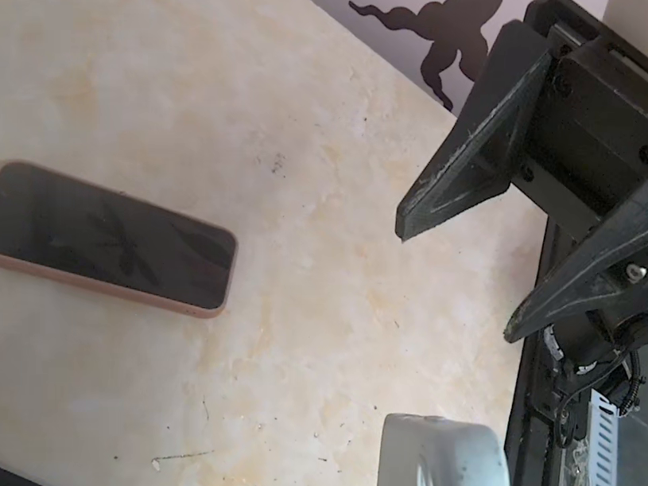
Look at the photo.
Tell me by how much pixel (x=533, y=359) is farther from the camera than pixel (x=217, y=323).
Depth difference is 8.3 centimeters.
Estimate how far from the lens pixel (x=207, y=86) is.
I'd say 55.0 centimeters.
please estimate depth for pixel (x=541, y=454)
It's about 44.0 centimeters away.
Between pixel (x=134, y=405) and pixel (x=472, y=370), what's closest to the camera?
Pixel (x=134, y=405), by the look of it.
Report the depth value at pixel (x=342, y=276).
Pixel (x=342, y=276) sits about 48.0 centimeters away.
